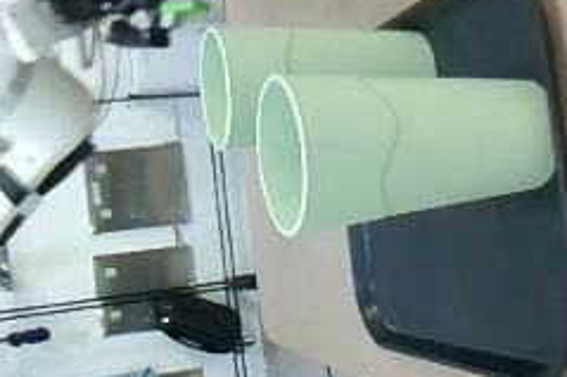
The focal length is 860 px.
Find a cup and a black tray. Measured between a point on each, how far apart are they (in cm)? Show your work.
Cup: at (354, 148), depth ≈ 42.8 cm
Black tray: at (468, 288), depth ≈ 60.6 cm
Difference in the image plane ≈ 12.3 cm
Depth difference = 60.6 - 42.8 = 17.8 cm
Total distance = sqrt(difference in the image plane^2 + depth difference^2) = sqrt(12.3^2 + 17.8^2) = 21.6 cm
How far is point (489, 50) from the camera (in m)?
0.534
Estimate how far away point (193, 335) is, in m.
4.123
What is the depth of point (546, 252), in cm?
50.2
